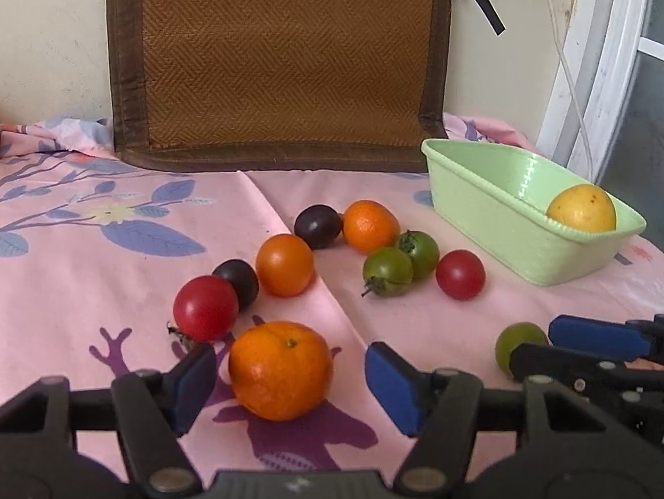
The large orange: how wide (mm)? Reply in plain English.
Probably around 38 mm.

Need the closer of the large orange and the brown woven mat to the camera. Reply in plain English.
The large orange is the nearer one.

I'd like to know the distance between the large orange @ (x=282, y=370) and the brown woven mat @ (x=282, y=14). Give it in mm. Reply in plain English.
Just about 379 mm.

